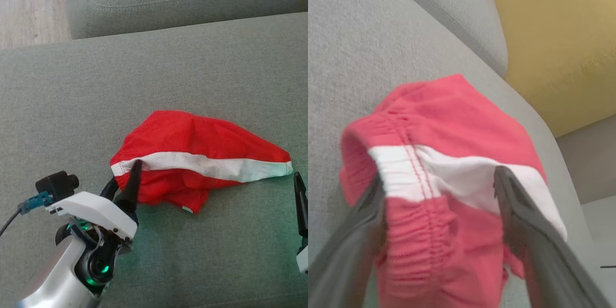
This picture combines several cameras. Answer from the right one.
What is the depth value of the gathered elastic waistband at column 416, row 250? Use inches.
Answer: 4 inches.
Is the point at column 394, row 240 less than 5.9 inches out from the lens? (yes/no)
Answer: Yes.
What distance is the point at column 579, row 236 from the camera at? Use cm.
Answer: 49 centimetres.
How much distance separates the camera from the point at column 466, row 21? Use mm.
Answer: 575 millimetres.
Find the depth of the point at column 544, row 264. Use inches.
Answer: 3 inches.
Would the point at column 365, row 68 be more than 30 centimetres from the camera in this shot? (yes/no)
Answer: No.
